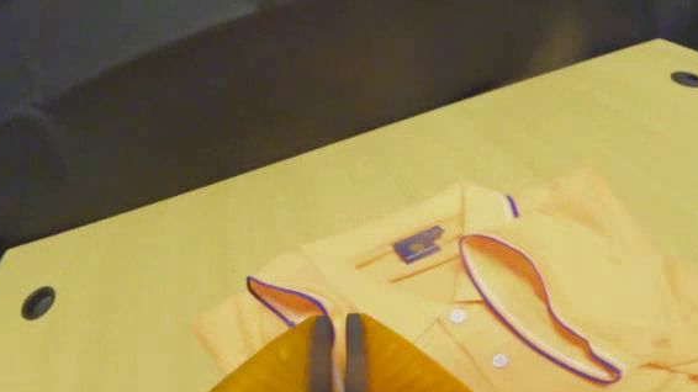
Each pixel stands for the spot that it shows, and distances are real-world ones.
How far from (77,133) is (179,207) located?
19.1cm

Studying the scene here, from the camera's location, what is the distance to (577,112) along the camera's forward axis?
1.373 ft

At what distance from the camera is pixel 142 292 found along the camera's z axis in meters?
0.347

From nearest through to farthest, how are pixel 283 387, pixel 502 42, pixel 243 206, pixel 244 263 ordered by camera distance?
pixel 283 387, pixel 244 263, pixel 243 206, pixel 502 42

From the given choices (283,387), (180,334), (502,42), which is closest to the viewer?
(283,387)

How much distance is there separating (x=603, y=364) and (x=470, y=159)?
0.276 m

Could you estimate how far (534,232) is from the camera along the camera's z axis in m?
0.267

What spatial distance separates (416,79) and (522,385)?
43.7cm

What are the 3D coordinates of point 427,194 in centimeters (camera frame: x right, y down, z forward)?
(7.6, -0.1, 37.9)

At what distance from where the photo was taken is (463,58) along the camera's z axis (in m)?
0.500

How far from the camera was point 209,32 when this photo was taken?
415 millimetres

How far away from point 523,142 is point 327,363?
0.370m

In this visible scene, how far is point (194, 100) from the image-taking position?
455 mm

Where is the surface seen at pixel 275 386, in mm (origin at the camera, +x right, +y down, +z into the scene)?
(-20, 62, 100)

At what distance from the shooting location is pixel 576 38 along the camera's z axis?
51.4 centimetres

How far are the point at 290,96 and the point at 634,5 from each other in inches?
25.35

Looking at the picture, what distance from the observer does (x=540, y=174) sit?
353 millimetres

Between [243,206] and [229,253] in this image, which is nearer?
[229,253]

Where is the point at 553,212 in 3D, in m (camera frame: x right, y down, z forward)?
(0.162, 0.019, 0.284)

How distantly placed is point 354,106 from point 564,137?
0.883 ft

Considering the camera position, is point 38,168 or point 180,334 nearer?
point 180,334

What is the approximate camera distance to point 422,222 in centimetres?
33.6

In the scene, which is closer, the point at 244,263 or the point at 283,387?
the point at 283,387
